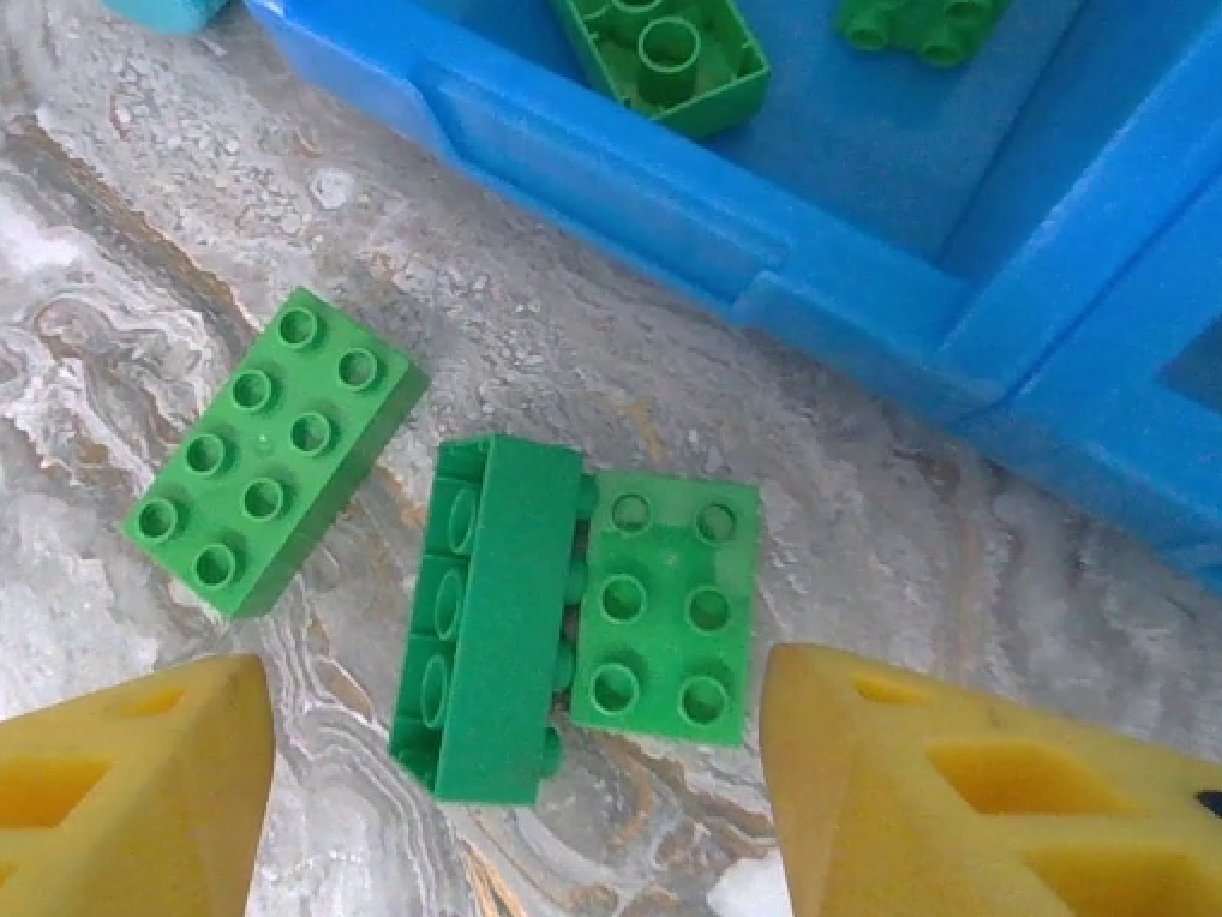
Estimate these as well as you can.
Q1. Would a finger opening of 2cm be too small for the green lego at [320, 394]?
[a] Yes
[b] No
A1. [a] Yes

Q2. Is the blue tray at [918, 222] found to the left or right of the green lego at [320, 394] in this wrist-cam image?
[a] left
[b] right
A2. [b] right

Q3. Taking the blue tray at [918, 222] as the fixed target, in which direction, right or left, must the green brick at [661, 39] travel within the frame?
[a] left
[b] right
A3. [b] right

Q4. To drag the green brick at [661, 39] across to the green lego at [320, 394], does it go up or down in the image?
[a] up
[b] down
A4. [b] down

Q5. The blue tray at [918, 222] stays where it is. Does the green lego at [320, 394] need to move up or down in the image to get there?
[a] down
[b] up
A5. [b] up

